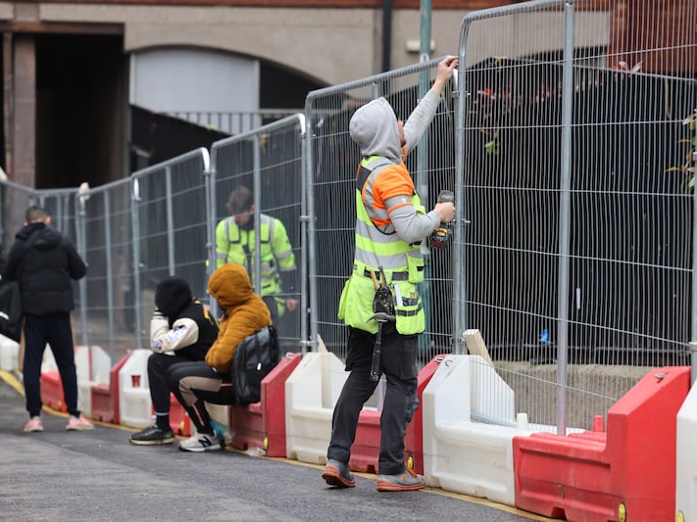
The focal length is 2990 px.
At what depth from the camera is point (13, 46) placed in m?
44.5

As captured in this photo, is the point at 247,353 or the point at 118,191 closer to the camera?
the point at 247,353

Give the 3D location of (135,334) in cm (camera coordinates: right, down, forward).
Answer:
(-189, 65, 2649)

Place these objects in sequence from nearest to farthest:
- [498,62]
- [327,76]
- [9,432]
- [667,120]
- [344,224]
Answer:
[667,120], [498,62], [344,224], [9,432], [327,76]

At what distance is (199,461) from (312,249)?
145cm

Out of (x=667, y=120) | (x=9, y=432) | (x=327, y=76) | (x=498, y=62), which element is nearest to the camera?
(x=667, y=120)

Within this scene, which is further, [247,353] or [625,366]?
[247,353]

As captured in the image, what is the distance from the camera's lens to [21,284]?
2333cm

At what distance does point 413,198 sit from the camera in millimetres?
13976

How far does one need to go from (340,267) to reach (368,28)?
27602 millimetres

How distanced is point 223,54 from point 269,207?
84.2 ft

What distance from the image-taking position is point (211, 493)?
13617mm

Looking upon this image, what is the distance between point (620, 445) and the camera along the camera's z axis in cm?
1137

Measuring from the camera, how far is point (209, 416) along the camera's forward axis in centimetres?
1972

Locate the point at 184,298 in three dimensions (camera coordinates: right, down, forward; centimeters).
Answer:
(-112, 25, 2036)

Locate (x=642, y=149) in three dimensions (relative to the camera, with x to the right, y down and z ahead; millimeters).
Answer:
(1175, -446, 11937)

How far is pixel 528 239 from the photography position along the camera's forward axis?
13.5 metres

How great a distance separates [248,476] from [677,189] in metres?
4.73

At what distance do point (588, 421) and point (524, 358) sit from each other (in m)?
1.04

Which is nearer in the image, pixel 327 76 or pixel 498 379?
pixel 498 379

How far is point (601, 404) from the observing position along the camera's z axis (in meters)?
12.5

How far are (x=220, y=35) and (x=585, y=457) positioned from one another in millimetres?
33132

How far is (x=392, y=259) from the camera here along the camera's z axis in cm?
1382
